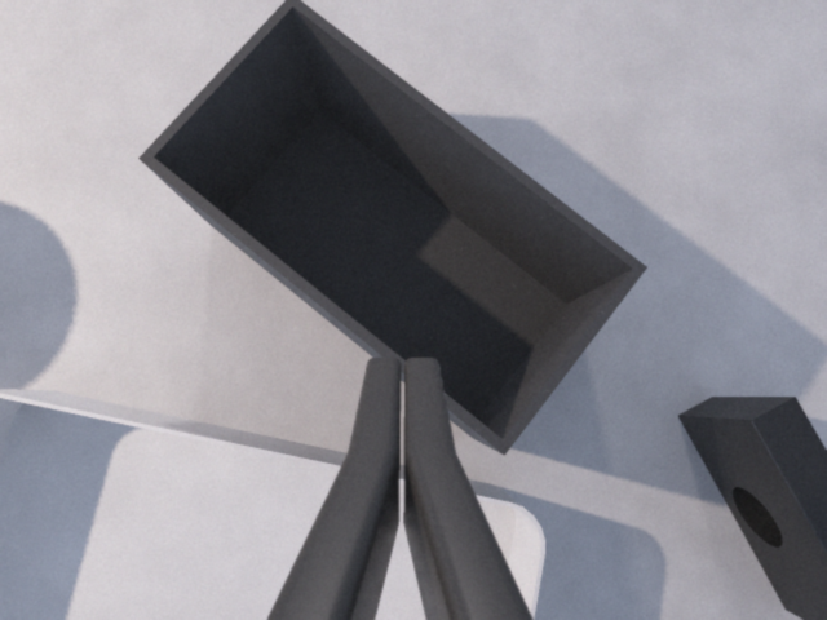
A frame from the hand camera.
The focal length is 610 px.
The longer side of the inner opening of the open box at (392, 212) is 160 mm.
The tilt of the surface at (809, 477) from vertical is 90°.
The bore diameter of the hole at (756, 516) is 29 mm.
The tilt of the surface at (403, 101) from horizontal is 89°.
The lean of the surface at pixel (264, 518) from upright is 90°.
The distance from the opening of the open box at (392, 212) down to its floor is 85 mm.
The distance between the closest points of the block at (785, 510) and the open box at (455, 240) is 73 mm.
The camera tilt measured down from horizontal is 82°.
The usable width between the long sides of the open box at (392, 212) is 77 mm.
